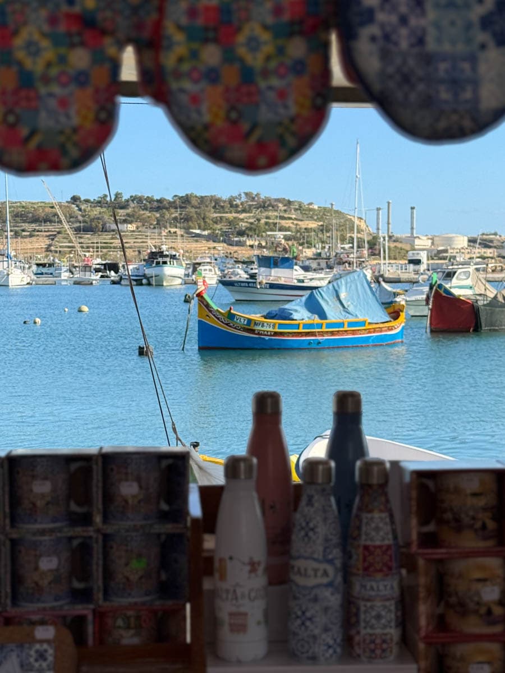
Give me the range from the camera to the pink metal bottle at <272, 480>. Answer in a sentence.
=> Seen from the camera, the pink metal bottle at <272, 480> lies at a depth of 1.90 metres.
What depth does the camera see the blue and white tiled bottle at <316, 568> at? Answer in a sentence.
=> The range from the camera to the blue and white tiled bottle at <316, 568> is 1.82 metres.
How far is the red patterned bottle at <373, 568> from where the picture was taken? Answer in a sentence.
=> Along the camera's viewing axis, the red patterned bottle at <373, 568> is 1.84 metres out.
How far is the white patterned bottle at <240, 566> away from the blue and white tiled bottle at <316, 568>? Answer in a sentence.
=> distance from the white patterned bottle at <240, 566> to the blue and white tiled bottle at <316, 568> is roughly 0.10 metres
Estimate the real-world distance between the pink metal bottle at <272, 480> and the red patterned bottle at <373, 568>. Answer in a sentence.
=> A straight line from the pink metal bottle at <272, 480> to the red patterned bottle at <373, 568> would be 0.18 metres long.
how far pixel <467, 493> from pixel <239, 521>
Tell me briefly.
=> Going straight from pixel <467, 493> to pixel <239, 521> covers 0.31 metres.
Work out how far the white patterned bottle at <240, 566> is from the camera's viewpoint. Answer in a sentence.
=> In camera coordinates, the white patterned bottle at <240, 566> has a depth of 1.82 metres.
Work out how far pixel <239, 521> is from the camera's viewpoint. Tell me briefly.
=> The camera is separated from pixel <239, 521> by 1.82 metres.
